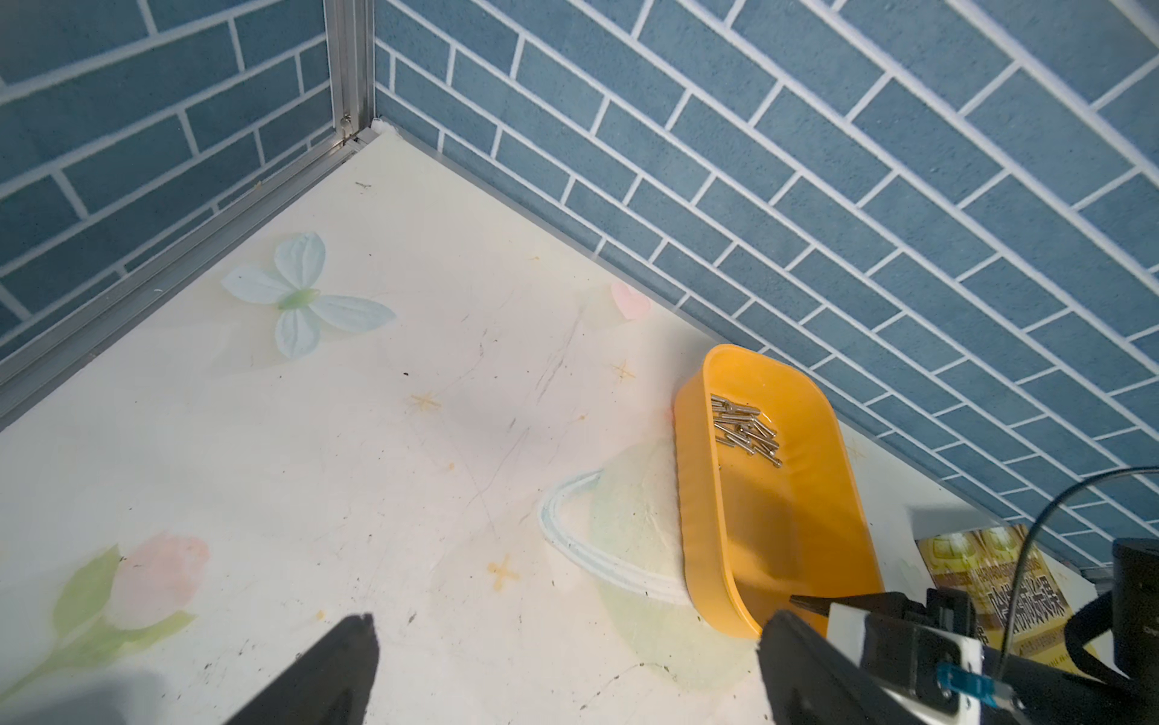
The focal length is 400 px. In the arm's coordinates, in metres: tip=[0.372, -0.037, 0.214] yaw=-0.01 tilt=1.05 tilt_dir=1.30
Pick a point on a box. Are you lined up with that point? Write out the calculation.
Box: pixel (695, 502)
Going straight down, the gripper lands at: (434, 633)
Offset right in the image ~ 0.194 m
Offset up in the image ~ 0.089 m
Image right, in the arm's axes = (cos(yaw), sin(yaw)) = (cos(-0.01), sin(-0.01)) = (1.000, -0.010)
Image up, in the arm's axes = (-sin(yaw), cos(yaw)) = (0.010, 1.000)
Move = offset right * image right + offset up * image up = 0.194 * (1.000, -0.010) + 0.089 * (0.010, 1.000) = (0.195, 0.087) m
Target = tip + move = (0.372, -0.037) + (0.195, 0.087) = (0.567, 0.050) m
Length of the move = sqrt(0.195**2 + 0.087**2) = 0.214 m
Lined up (within 0.02 m)? 0.214 >= 0.02, so no
